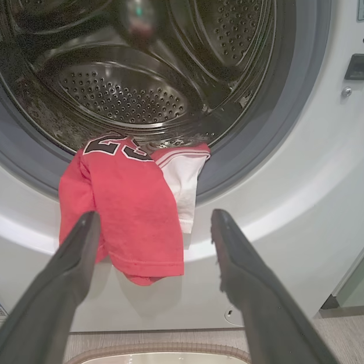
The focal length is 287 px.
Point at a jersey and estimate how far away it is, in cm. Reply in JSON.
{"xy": [131, 215], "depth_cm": 31.9}
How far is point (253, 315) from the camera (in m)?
0.070
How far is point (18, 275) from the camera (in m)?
0.400
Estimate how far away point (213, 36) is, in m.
0.556
